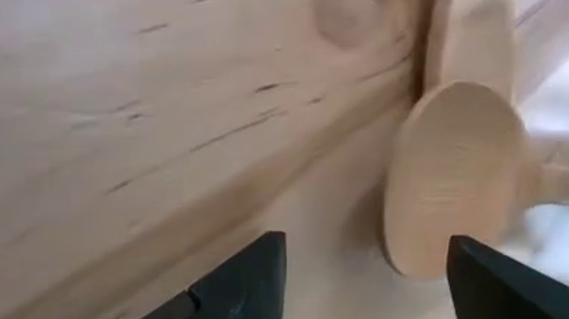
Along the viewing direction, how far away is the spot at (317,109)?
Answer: 114 mm.
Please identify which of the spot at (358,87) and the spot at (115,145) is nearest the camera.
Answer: The spot at (115,145).
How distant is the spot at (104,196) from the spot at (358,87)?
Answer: 71 mm.
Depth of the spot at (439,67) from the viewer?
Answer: 134 mm.
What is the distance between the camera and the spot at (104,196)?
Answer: 81 mm.
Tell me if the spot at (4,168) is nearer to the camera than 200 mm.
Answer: Yep.
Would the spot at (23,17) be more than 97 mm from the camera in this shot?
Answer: Nope.
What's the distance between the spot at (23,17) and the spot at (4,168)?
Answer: 22 mm.
